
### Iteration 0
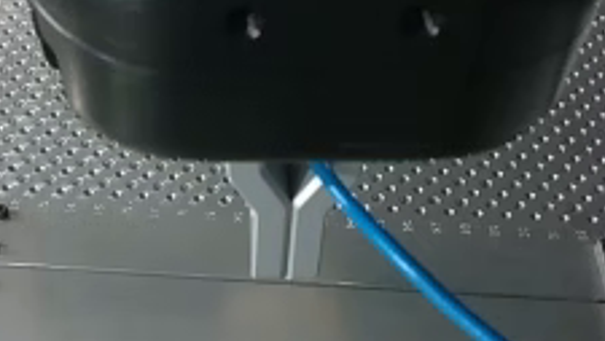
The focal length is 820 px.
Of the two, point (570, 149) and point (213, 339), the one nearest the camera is point (213, 339).

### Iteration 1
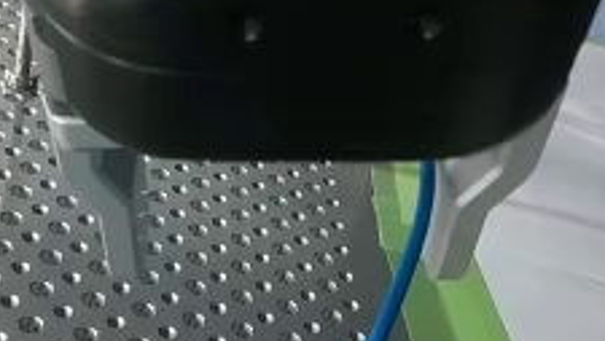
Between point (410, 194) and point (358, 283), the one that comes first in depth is point (358, 283).
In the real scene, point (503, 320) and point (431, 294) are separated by 1.4 inches, point to point.

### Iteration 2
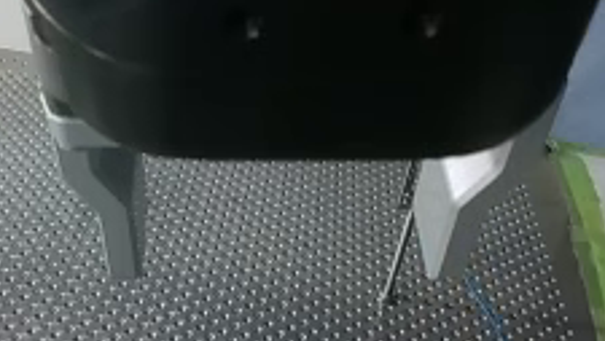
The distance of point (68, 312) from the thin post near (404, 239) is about 12.2 inches.
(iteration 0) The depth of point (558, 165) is 25.2 inches.
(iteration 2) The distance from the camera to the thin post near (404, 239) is 29.9 inches.
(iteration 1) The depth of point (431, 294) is 15.1 inches.
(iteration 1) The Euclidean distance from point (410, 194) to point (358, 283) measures 4.0 inches.
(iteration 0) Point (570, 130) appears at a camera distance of 26.3 inches.
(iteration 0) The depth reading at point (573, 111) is 26.9 inches.
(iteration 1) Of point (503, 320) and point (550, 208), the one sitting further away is point (550, 208).
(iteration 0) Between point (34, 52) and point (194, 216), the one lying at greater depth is point (34, 52).
